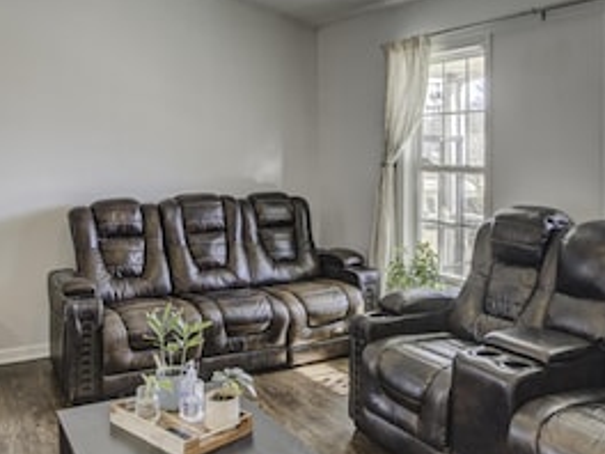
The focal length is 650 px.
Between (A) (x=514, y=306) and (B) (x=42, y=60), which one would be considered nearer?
(A) (x=514, y=306)

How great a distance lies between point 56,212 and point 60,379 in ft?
4.21

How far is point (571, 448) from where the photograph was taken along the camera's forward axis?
2.35m

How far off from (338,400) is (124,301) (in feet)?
5.22

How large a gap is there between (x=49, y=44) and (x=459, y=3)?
119 inches

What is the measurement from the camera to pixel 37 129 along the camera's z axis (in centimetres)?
481

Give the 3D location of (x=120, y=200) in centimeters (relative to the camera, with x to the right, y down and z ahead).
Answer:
(-135, -21, 484)

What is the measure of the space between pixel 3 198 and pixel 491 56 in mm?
3565

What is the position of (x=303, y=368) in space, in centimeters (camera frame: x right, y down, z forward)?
(1, 97, 470)

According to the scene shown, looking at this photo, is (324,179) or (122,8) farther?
(324,179)

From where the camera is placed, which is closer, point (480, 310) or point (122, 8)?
point (480, 310)

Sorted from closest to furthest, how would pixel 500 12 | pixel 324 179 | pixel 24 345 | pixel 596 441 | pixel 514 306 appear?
1. pixel 596 441
2. pixel 514 306
3. pixel 500 12
4. pixel 24 345
5. pixel 324 179

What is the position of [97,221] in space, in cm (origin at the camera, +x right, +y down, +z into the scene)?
(-146, -6, 469)

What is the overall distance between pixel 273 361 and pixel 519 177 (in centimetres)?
205

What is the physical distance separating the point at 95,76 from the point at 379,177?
2.38 metres

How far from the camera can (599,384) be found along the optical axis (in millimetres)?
2888

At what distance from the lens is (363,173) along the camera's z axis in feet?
18.1

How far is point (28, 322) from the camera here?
4.90m

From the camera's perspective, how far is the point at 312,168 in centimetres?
612

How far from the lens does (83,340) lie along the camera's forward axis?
3930 millimetres

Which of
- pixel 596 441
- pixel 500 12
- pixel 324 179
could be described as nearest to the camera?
pixel 596 441

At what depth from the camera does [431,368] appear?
121 inches

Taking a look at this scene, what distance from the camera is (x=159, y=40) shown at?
5221 mm
